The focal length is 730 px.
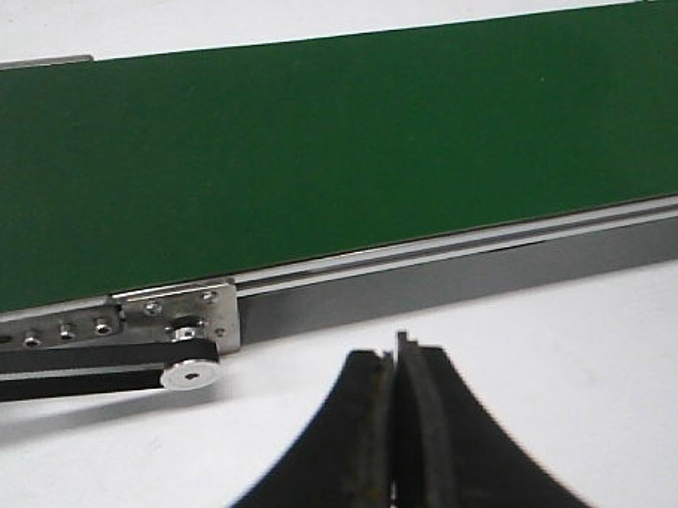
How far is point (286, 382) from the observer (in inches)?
15.16

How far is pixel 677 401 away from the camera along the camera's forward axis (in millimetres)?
384

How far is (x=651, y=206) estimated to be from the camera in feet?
1.23

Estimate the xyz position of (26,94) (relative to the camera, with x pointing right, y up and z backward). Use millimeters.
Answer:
(-162, 83, -394)

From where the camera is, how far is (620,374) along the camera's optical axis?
392 millimetres

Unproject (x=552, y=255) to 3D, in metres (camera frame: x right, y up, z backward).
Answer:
(0.128, -0.001, -0.433)

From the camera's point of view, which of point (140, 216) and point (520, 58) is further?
point (520, 58)

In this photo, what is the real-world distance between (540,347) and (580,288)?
0.161 ft

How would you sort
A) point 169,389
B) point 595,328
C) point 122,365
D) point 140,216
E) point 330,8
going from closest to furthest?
point 122,365
point 140,216
point 169,389
point 595,328
point 330,8

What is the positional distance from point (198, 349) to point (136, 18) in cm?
29.5

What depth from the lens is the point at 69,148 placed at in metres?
0.38

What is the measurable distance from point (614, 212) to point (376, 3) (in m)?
0.28

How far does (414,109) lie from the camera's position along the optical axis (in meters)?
0.40

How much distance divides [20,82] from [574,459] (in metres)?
0.35

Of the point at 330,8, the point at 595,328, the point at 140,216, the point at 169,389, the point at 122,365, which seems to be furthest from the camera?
the point at 330,8

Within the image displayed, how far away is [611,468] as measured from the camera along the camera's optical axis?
364 millimetres

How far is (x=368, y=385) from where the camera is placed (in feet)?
0.35

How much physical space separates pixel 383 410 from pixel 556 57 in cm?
37.8

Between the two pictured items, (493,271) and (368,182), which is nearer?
(368,182)

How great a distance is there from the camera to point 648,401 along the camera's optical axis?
38.3 centimetres

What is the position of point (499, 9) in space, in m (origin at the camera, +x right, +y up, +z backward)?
(0.125, 0.190, -0.557)

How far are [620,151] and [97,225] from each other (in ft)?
0.89

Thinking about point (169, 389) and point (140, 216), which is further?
point (169, 389)
